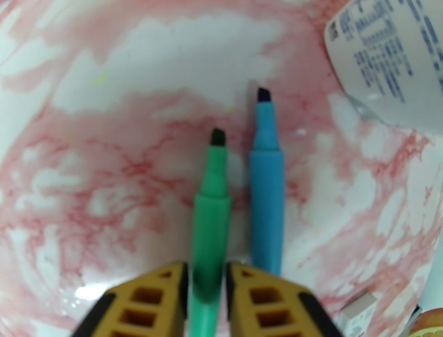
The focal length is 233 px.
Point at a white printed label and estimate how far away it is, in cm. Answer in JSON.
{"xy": [388, 61], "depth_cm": 6.0}
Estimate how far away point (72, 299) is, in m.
0.095
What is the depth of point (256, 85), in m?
0.097
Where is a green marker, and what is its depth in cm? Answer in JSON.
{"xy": [210, 221], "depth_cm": 8.6}
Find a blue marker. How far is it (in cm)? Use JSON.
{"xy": [267, 183], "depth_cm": 8.9}
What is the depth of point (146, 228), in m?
0.097
